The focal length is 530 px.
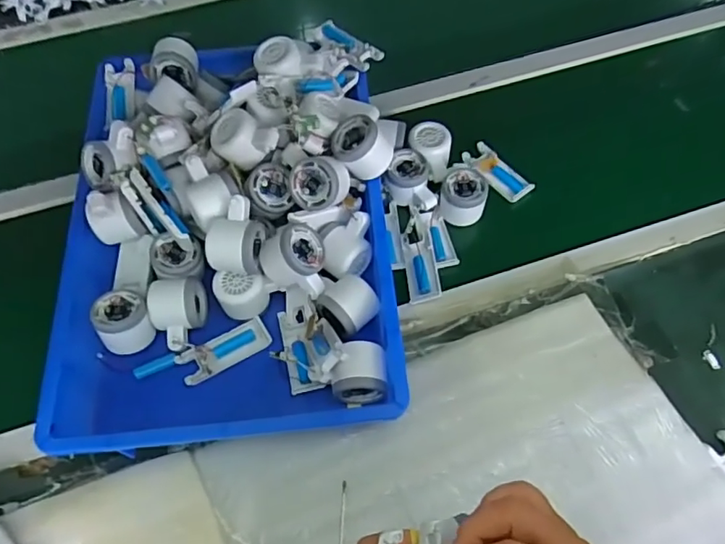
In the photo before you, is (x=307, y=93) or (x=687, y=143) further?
(x=687, y=143)

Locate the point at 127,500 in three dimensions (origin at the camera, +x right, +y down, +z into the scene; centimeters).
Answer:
(-24.0, 23.5, 53.5)

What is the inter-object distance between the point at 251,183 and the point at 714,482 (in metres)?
0.596

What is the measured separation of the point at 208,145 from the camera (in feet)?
2.150

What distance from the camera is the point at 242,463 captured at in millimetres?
557

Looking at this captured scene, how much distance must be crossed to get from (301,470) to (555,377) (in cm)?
30.3

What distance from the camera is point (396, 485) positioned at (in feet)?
1.778

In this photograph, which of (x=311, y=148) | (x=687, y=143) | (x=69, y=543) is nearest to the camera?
(x=69, y=543)

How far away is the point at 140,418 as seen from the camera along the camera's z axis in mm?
565

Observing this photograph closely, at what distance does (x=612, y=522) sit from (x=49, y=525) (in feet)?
1.877

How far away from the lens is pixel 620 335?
2.037 feet

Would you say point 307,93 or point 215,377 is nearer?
point 215,377

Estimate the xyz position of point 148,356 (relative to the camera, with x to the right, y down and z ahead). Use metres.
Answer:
(-0.242, 0.097, 0.607)

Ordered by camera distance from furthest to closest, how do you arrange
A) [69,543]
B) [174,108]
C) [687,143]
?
[687,143] → [174,108] → [69,543]

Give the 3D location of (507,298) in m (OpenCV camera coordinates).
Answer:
(0.177, 0.033, 0.647)

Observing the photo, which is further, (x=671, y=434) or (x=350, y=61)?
(x=350, y=61)

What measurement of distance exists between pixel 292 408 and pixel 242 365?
76 mm

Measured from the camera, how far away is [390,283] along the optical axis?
23.03 inches

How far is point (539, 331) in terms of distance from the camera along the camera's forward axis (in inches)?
24.49

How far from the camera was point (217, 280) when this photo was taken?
2.014 feet

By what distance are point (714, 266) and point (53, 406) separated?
774 millimetres

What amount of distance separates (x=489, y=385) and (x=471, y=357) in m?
0.039

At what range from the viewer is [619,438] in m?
0.558
